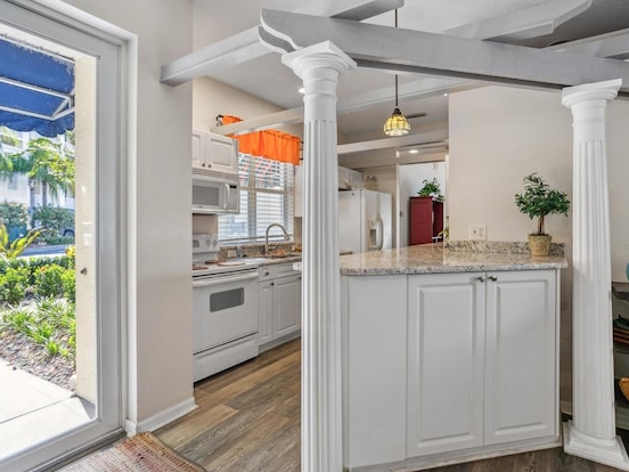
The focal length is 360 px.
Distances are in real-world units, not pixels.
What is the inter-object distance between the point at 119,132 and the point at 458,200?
95.7 inches

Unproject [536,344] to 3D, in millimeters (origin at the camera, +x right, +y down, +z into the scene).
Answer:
(1230, 603, 1952)

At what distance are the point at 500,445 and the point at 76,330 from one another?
8.21 feet

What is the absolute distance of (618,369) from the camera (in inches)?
88.9

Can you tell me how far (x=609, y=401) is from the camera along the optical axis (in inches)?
74.8

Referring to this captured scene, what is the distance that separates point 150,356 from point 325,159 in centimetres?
170

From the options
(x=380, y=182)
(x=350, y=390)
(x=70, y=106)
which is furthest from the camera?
(x=380, y=182)

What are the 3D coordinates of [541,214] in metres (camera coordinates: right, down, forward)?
(1.49, -0.14, 2.31)

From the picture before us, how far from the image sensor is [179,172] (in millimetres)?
2481

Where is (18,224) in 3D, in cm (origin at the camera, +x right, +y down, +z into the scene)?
(-151, -6, 194)

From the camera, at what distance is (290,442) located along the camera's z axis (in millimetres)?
2150

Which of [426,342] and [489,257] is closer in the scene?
[426,342]

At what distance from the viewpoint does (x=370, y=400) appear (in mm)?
1802

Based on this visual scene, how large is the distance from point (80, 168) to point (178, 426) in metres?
1.69

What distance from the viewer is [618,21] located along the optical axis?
7.53ft

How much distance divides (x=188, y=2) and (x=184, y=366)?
2463 millimetres

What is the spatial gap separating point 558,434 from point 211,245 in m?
3.12

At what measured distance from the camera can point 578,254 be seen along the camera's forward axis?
6.50 feet

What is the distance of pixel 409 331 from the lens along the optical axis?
1831mm

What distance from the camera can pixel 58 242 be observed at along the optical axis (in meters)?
2.10

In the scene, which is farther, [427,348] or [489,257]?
[489,257]

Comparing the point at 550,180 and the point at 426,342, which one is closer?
the point at 426,342

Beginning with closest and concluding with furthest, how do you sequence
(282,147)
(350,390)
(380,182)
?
(350,390), (282,147), (380,182)
